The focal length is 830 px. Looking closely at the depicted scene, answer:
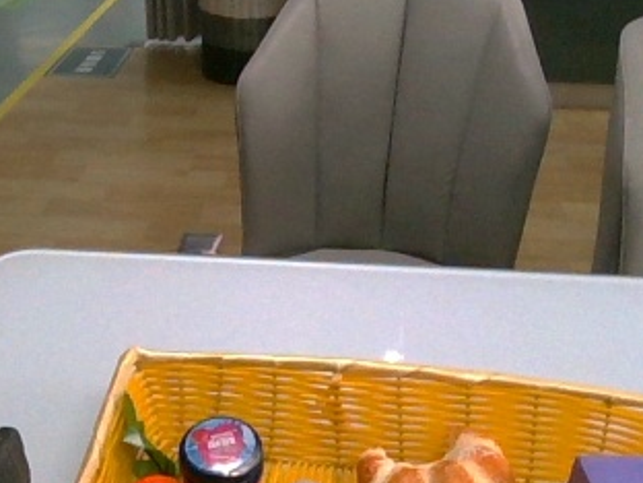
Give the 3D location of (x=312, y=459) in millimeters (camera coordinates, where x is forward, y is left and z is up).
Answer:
(556, 7, -149)

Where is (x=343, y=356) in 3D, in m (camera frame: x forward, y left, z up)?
(0.696, -0.018, -0.097)

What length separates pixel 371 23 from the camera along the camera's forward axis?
1.048 meters

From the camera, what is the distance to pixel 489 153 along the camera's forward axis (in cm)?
104.2

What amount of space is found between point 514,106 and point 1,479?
985 millimetres

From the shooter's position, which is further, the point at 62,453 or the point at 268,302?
the point at 268,302

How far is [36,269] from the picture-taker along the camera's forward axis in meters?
0.809

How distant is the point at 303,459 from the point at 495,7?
2.226 ft

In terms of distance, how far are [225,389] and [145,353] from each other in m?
0.059

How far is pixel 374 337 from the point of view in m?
0.726

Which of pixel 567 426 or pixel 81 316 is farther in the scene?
pixel 81 316

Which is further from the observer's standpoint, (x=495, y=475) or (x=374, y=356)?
(x=374, y=356)

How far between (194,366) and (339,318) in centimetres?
23.0

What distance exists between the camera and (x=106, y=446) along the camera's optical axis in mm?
472

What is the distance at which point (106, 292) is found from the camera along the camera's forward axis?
77.8 centimetres

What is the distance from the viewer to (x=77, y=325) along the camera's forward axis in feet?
2.383

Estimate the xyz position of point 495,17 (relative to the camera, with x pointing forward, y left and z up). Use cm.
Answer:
(102.9, -21.0, 27.0)

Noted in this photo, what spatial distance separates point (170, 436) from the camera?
0.549 m

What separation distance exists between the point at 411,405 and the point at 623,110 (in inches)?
23.13

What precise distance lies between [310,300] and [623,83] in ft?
1.583

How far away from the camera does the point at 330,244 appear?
3.761ft
